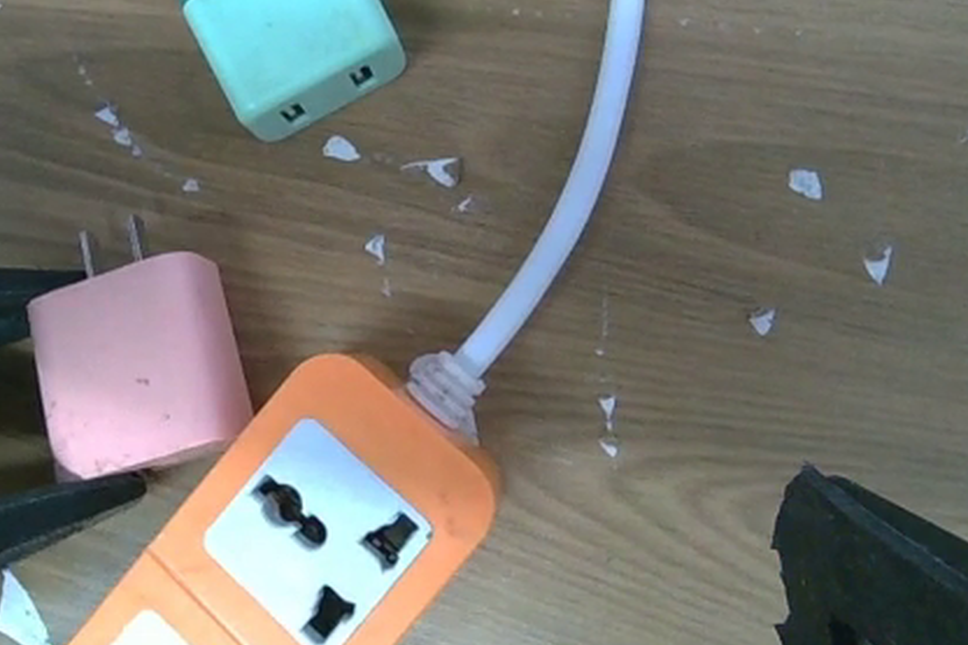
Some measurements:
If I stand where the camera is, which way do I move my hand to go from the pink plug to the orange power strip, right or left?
right
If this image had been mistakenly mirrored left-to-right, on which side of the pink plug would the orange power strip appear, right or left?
left
